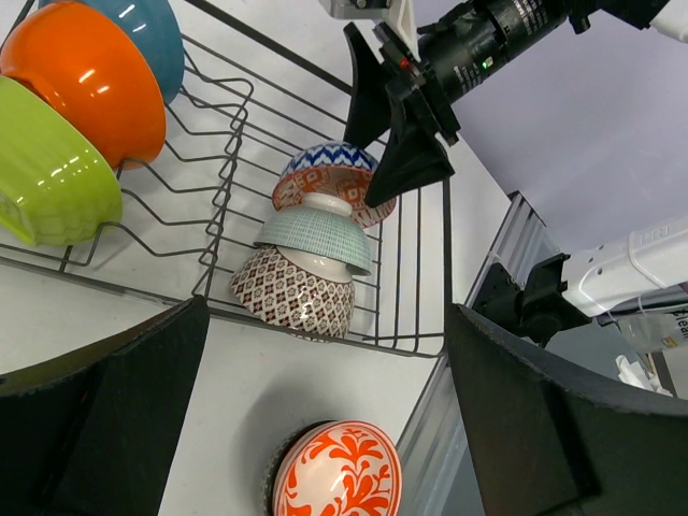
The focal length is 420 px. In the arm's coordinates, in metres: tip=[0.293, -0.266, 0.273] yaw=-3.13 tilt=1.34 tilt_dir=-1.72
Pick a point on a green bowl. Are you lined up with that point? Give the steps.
Green bowl: at (60, 190)
Where the gripper would land if lowered straight down: (163, 384)
Error right in the picture ≈ -0.099 m
Error up in the picture ≈ 0.088 m
Picture right, in the arm's axes = (cos(yaw), sin(yaw)) = (cos(-3.13), sin(-3.13)) = (-1.000, -0.012)
Picture up, in the arm's axes = (-sin(yaw), cos(yaw)) = (0.012, -1.000)
Move = error right × picture right + error up × picture up = -0.099 × (-1.000, -0.012) + 0.088 × (0.012, -1.000) = (0.100, -0.087) m
Target = tip + move = (0.293, -0.266) + (0.100, -0.087) = (0.393, -0.353) m
Length of the move = √(0.100² + (-0.087)²) = 0.133 m
Lined up (within 0.02 m)? 0.133 ≥ 0.02, so no
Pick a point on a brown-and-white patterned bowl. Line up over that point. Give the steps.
Brown-and-white patterned bowl: at (295, 289)
Where the gripper would land if lowered straight down: (163, 384)
Error right in the picture ≈ 0.065 m
Error up in the picture ≈ 0.066 m
Picture right, in the arm's axes = (cos(yaw), sin(yaw)) = (cos(-3.13), sin(-3.13)) = (-1.000, -0.012)
Picture up, in the arm's axes = (-sin(yaw), cos(yaw)) = (0.012, -1.000)
Move = error right × picture right + error up × picture up = 0.065 × (-1.000, -0.012) + 0.066 × (0.012, -1.000) = (-0.064, -0.067) m
Target = tip + move = (0.293, -0.266) + (-0.064, -0.067) = (0.229, -0.333) m
Length of the move = √((-0.064)² + (-0.067)²) = 0.093 m
Lined up already (within 0.02 m)? 0.093 ≥ 0.02, so no
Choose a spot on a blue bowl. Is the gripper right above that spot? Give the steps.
Blue bowl: at (148, 24)
Where the gripper would land if lowered straight down: (163, 384)
Error right in the picture ≈ -0.079 m
Error up in the picture ≈ 0.224 m
Picture right, in the arm's axes = (cos(yaw), sin(yaw)) = (cos(-3.13), sin(-3.13)) = (-1.000, -0.012)
Picture up, in the arm's axes = (-sin(yaw), cos(yaw)) = (0.012, -1.000)
Move = error right × picture right + error up × picture up = -0.079 × (-1.000, -0.012) + 0.224 × (0.012, -1.000) = (0.082, -0.223) m
Target = tip + move = (0.293, -0.266) + (0.082, -0.223) = (0.375, -0.489) m
Length of the move = √(0.082² + (-0.223)²) = 0.238 m
Lined up (within 0.02 m)? 0.238 ≥ 0.02, so no
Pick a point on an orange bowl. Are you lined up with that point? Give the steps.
Orange bowl: at (66, 53)
Where the gripper would land if lowered straight down: (163, 384)
Error right in the picture ≈ -0.117 m
Error up in the picture ≈ 0.172 m
Picture right, in the arm's axes = (cos(yaw), sin(yaw)) = (cos(-3.13), sin(-3.13)) = (-1.000, -0.012)
Picture up, in the arm's axes = (-sin(yaw), cos(yaw)) = (0.012, -1.000)
Move = error right × picture right + error up × picture up = -0.117 × (-1.000, -0.012) + 0.172 × (0.012, -1.000) = (0.119, -0.171) m
Target = tip + move = (0.293, -0.266) + (0.119, -0.171) = (0.412, -0.437) m
Length of the move = √(0.119² + (-0.171)²) = 0.208 m
Lined up (within 0.02 m)? 0.208 ≥ 0.02, so no
